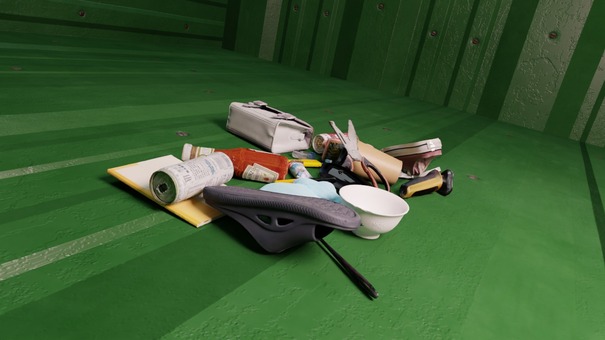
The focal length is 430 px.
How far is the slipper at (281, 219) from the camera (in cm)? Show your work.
Edge pixels: (203, 197), (360, 220)
Real size across the line of sight ≈ 23.6 cm
Size in the image = √((360 - 203)² + (220 - 197)²) = 159 px
Depth = focal length × real size / size in the image = 430 × 23.6 / 159 = 63.8 cm
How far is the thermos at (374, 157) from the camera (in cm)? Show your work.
Edge pixels: (351, 161), (398, 178)
Real size across the line of sight ≈ 11.7 cm
Size in the image = √((398 - 351)² + (178 - 161)²) = 50 px
Depth = focal length × real size / size in the image = 430 × 11.7 / 50 = 100.6 cm
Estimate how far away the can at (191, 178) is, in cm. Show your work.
Edge pixels: (150, 191), (232, 164)
Real size across the line of sight ≈ 14.2 cm
Size in the image = √((232 - 150)² + (191 - 164)²) = 86 px
Depth = focal length × real size / size in the image = 430 × 14.2 / 86 = 71.0 cm
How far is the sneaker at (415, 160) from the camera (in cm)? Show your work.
Edge pixels: (381, 150), (440, 140)
Real size across the line of sight ≈ 15.0 cm
Size in the image = √((440 - 381)² + (150 - 140)²) = 60 px
Depth = focal length × real size / size in the image = 430 × 15.0 / 60 = 107.5 cm
